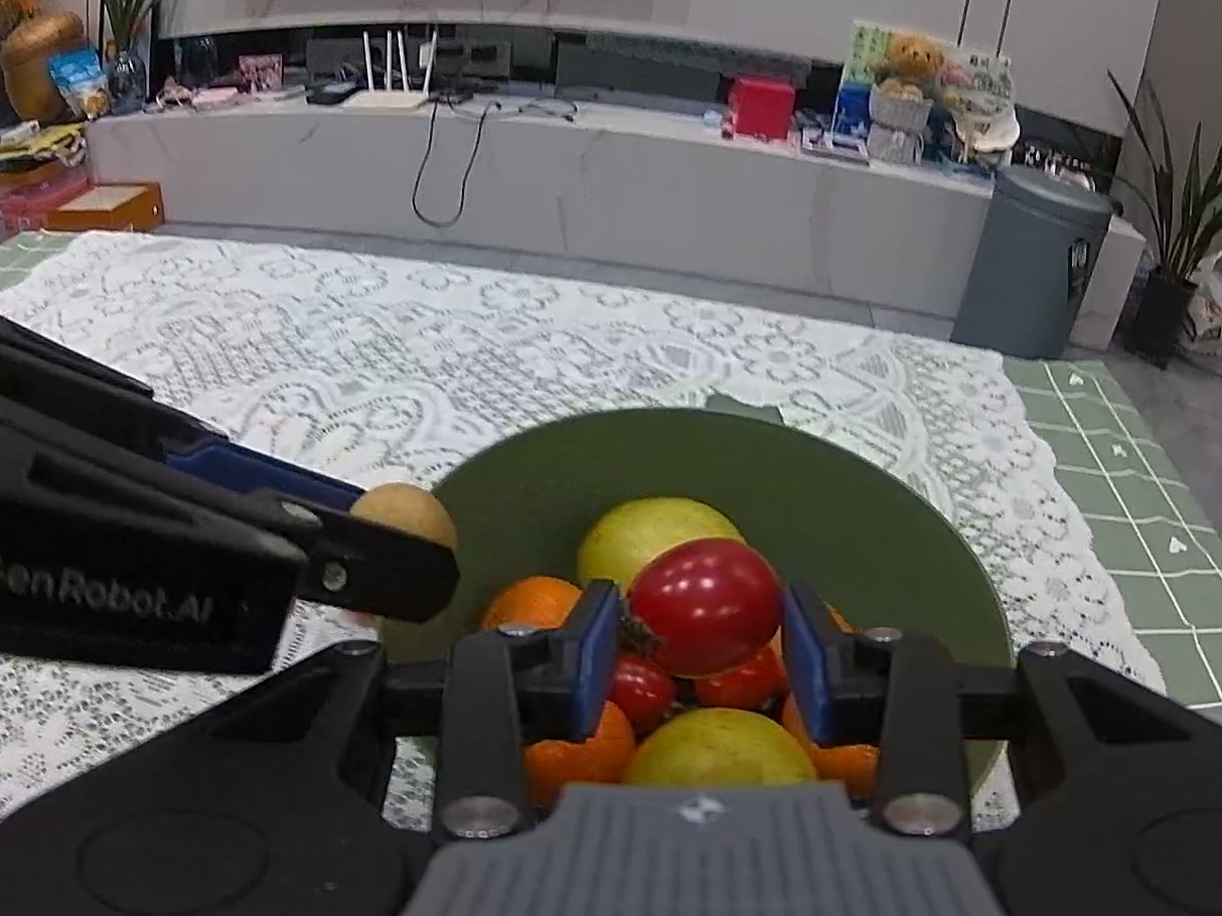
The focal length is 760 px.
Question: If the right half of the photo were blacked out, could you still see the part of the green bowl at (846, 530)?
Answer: no

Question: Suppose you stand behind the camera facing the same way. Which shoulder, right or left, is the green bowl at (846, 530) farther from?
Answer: left

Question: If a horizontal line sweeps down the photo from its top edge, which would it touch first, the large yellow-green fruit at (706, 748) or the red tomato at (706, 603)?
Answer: the red tomato

